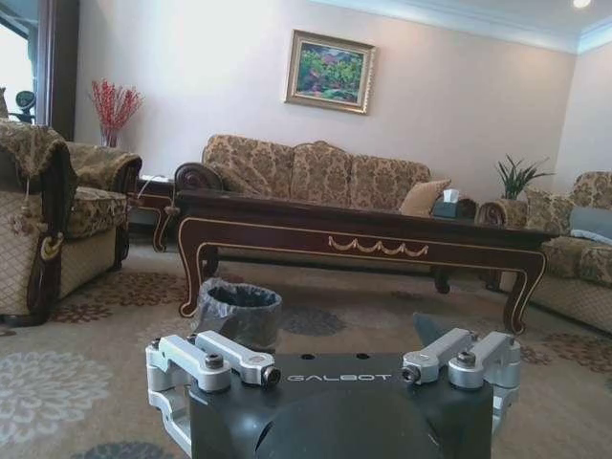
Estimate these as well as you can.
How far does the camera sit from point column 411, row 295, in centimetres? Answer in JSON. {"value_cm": 236.7}
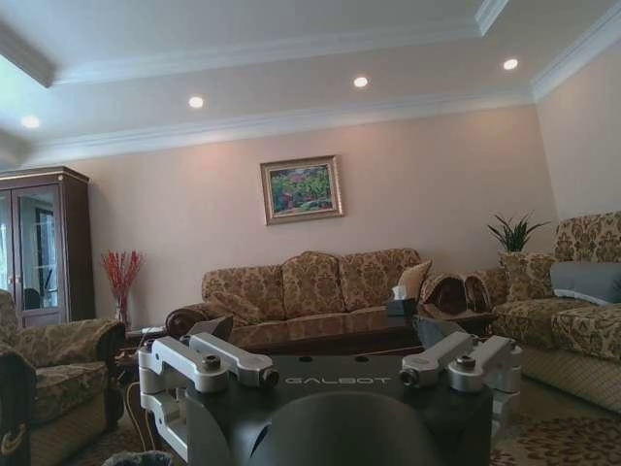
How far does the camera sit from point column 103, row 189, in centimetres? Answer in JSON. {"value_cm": 397.2}
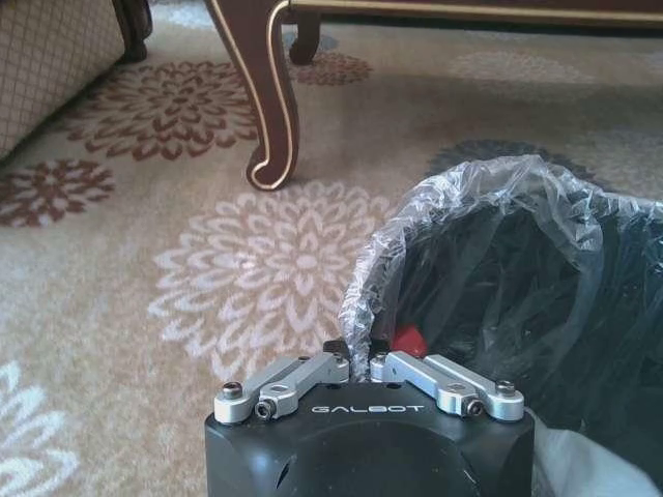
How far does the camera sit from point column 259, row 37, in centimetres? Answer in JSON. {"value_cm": 59.6}
